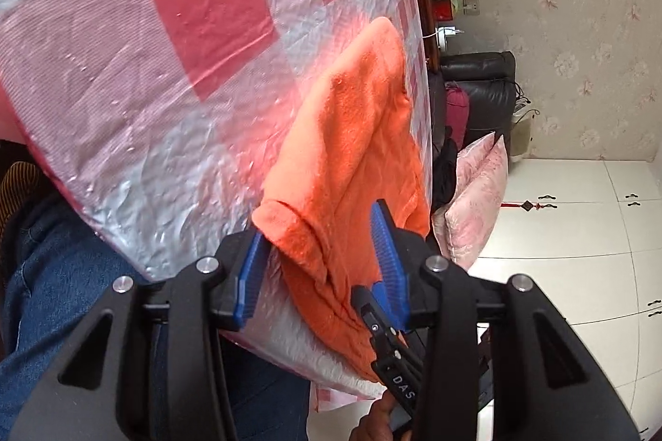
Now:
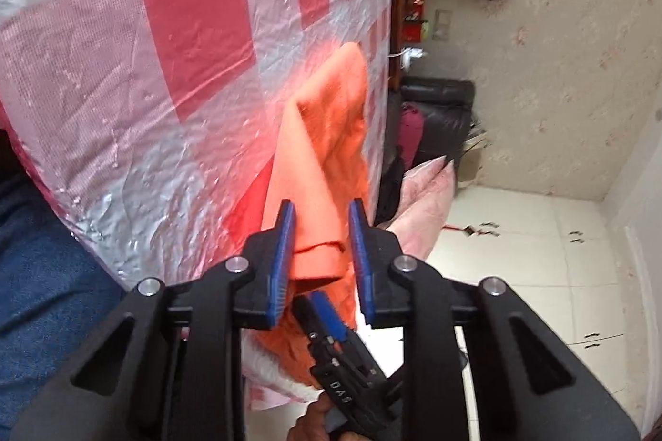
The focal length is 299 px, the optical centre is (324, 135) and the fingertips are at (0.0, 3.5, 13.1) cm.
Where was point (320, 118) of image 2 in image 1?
[360, 92]
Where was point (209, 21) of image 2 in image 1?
out of view
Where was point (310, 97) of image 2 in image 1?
[345, 71]
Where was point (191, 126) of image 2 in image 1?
[214, 106]
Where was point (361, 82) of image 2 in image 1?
[398, 54]
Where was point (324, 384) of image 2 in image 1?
[386, 378]
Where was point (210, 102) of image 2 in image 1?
[233, 79]
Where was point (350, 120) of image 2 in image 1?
[392, 93]
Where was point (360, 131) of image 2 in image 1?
[405, 107]
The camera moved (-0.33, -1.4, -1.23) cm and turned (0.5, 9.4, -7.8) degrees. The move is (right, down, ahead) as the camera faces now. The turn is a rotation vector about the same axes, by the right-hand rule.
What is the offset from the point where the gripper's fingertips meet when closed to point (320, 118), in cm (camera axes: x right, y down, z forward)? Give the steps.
Same point in image 1: (360, 92)
Lens distortion: small
With the camera's turn undone = (360, 92) rotated by (-0.5, -9.4, 7.8) degrees = (316, 97)
Shift in y = 97 - 118 = -21 px
Pixels from centre = 97 - 135 = -38 px
Depth = (focal length * move down - pixels from centre * move ahead) / shift = (299 * (-1.4) - (-38) * (-1.23)) / (-21) = (-418.6 - 46.74) / (-21) = -465.34 / (-21) = 22.2 cm
Right of the camera = (x - centre x) * depth / focal length = (320 - 324) * 22.2 / 299 = -0.3 cm
Down from the camera = (y - centre y) * depth / focal length = (118 - 135) * 22.2 / 299 = -1.3 cm
Offset = (right, down, depth) - fingertips = (-0.3, -1.3, 22.2) - (0.0, 3.5, 13.1) = (-0.3, -4.8, 9.1) cm
Between the fingers? no
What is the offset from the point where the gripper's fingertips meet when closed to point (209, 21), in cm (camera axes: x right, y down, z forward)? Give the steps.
Same point in image 1: out of view, so can't triangulate
Depth ≈ 11.2 cm
Right of the camera ≈ -4.8 cm
Down from the camera ≈ -4.8 cm
Offset = (right, down, depth) - fingertips = (-4.8, -4.8, 11.2) - (0.0, 3.5, 13.1) = (-4.8, -8.3, -1.9) cm
Between the fingers? no
